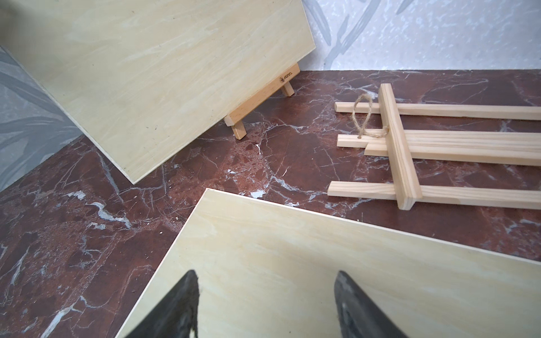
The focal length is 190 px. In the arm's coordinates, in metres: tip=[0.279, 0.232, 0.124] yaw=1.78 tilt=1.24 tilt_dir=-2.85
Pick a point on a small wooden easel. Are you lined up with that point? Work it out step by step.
Small wooden easel: at (261, 97)
Where the gripper would land if it went straight down: (289, 318)
Offset right in the picture: about -0.021 m
Offset up in the picture: about 0.302 m
Picture right, in the arm's axes = (cos(yaw), sin(yaw)) = (cos(1.78), sin(1.78)) = (-0.208, 0.978)
Picture up, in the arm's axes = (-sin(yaw), cos(yaw)) = (-0.978, -0.208)
Move = offset right * picture right + offset up * picture up = -0.021 * (-0.208, 0.978) + 0.302 * (-0.978, -0.208) = (-0.291, -0.083) m
Goal = tip + move = (0.279, 0.232) + (-0.291, -0.083) = (-0.012, 0.149) m
Length of the move = sqrt((-0.291)^2 + (-0.083)^2) = 0.303 m
Lined up (within 0.02 m)? 0.303 >= 0.02, so no
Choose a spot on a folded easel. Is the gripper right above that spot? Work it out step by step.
Folded easel: at (439, 146)
Where the gripper would land if it went straight down: (289, 318)
Offset right in the picture: about 0.210 m
Offset up in the picture: about 0.167 m
Picture right, in the arm's axes = (cos(yaw), sin(yaw)) = (cos(1.78), sin(1.78)) = (-0.208, 0.978)
Picture up, in the arm's axes = (-sin(yaw), cos(yaw)) = (-0.978, -0.208)
Move = offset right * picture right + offset up * picture up = 0.210 * (-0.208, 0.978) + 0.167 * (-0.978, -0.208) = (-0.207, 0.171) m
Goal = tip + move = (0.279, 0.232) + (-0.207, 0.171) = (0.072, 0.403) m
Length of the move = sqrt((-0.207)^2 + 0.171^2) = 0.268 m
Lined up (within 0.02 m)? 0.268 >= 0.02, so no
